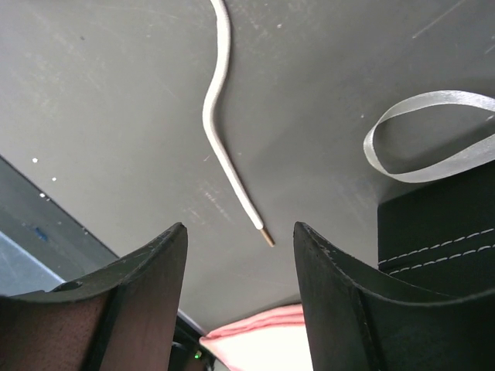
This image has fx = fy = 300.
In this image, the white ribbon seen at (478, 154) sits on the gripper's right.
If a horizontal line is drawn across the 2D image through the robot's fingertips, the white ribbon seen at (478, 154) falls above it.
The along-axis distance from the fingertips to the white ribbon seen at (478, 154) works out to 0.02 m.
